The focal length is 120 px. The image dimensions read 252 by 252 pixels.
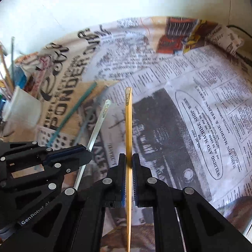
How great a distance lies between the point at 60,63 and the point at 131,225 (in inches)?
17.07

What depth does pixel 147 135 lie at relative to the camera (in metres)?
0.15

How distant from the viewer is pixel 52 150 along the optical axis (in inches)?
4.71

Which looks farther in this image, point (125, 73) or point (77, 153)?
point (125, 73)

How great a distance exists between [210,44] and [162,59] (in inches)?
5.28

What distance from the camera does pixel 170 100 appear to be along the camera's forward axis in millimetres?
156

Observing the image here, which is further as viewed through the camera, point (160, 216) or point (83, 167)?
point (83, 167)

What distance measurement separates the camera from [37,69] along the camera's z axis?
0.36 meters

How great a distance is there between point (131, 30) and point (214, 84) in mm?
221

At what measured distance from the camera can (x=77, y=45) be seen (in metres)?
0.29

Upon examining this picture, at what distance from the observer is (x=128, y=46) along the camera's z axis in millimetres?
223

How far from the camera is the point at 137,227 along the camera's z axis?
117 mm

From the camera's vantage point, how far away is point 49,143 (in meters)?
0.21

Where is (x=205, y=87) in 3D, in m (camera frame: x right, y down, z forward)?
(0.121, -0.060, 0.145)

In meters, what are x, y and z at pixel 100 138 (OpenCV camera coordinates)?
(-0.038, 0.018, 0.174)

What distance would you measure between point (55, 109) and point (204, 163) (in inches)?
11.37

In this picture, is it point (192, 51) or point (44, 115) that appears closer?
point (192, 51)
